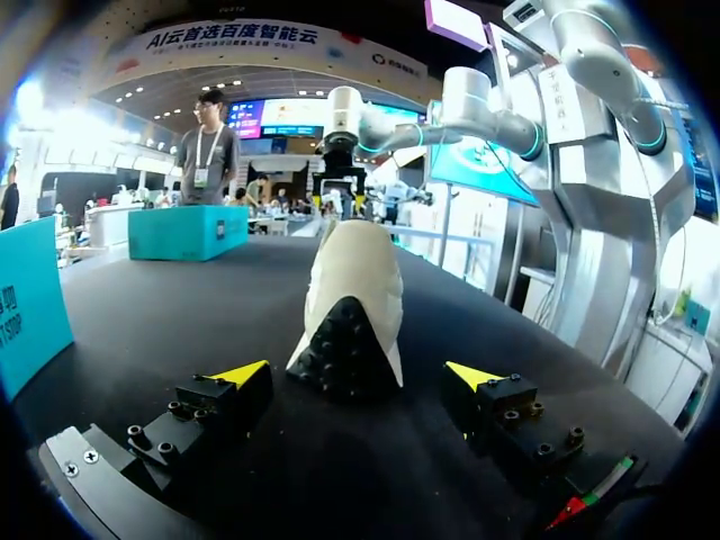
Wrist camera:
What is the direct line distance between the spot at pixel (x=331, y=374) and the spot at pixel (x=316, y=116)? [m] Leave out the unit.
7.174
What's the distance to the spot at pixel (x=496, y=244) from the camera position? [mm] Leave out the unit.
2055
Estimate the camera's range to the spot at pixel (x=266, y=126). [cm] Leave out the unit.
545.2
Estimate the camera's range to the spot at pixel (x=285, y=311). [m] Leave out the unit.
0.302
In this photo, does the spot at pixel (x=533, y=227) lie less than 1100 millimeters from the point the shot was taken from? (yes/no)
no
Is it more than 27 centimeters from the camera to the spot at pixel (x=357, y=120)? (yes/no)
yes
